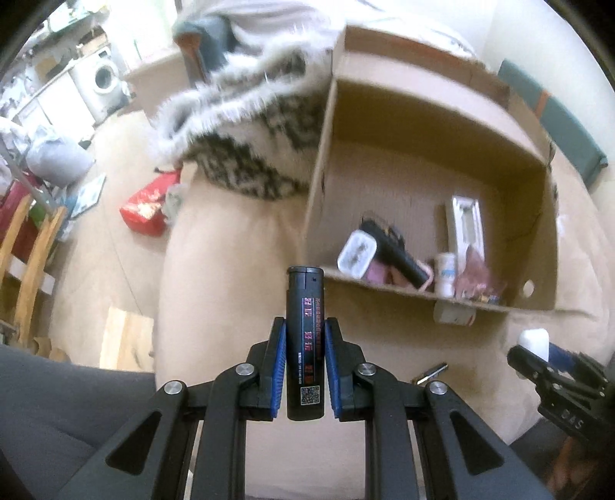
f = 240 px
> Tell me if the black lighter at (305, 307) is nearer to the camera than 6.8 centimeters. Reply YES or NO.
NO
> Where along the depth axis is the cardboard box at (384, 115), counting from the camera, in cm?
Approx. 20.6 centimeters
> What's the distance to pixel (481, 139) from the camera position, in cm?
Approx. 18.2 centimeters
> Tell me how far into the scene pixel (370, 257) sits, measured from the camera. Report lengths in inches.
Approx. 8.4 inches
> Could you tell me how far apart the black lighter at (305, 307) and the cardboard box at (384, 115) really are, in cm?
Approx. 21.8 centimeters
